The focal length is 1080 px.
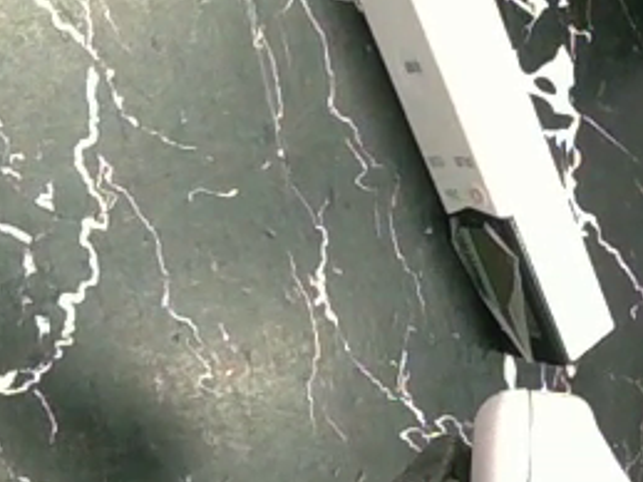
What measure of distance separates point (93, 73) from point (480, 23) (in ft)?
0.325

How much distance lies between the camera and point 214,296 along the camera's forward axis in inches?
11.42

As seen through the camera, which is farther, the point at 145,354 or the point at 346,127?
the point at 346,127

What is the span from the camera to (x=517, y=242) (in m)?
0.305

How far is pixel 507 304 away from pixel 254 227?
0.079m

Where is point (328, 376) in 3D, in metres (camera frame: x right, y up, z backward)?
(0.003, -0.038, -0.308)

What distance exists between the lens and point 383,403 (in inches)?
12.50

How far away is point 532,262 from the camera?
1.008 ft

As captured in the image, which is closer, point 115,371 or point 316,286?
point 115,371

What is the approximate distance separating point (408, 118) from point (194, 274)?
77mm

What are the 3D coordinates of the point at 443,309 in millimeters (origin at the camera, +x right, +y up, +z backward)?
(37, -21, -327)

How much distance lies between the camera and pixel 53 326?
0.887 ft

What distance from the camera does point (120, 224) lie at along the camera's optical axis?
278 millimetres

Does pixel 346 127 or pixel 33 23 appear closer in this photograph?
pixel 33 23

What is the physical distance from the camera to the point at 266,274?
0.977 feet

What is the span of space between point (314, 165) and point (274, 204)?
16mm

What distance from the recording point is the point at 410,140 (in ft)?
1.046

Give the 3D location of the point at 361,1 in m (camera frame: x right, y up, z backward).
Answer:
(0.012, 0.065, -0.305)

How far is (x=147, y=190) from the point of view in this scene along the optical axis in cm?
28.1

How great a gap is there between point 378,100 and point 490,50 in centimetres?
3.6

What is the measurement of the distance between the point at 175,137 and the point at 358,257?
61mm
